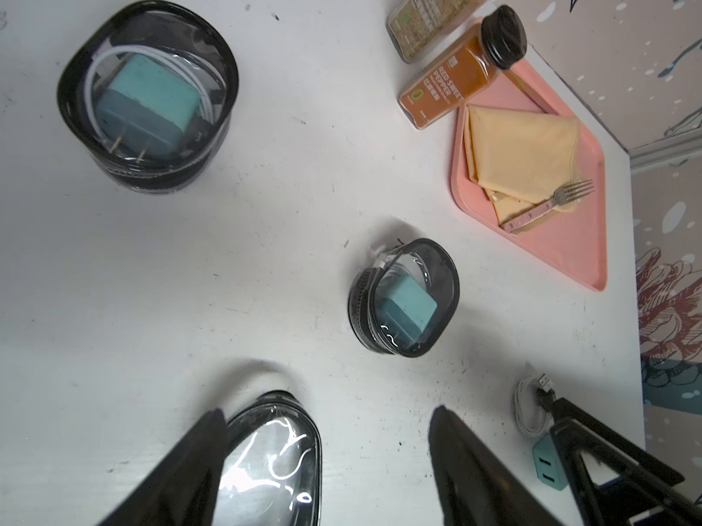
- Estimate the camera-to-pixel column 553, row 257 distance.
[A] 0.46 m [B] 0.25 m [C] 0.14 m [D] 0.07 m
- [A] 0.46 m
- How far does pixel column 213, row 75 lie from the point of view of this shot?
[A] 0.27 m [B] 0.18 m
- [B] 0.18 m
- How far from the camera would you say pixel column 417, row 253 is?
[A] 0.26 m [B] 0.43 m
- [A] 0.26 m
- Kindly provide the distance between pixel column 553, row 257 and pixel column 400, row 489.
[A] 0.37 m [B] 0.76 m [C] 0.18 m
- [A] 0.37 m
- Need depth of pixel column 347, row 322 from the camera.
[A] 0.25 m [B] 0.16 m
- [A] 0.25 m
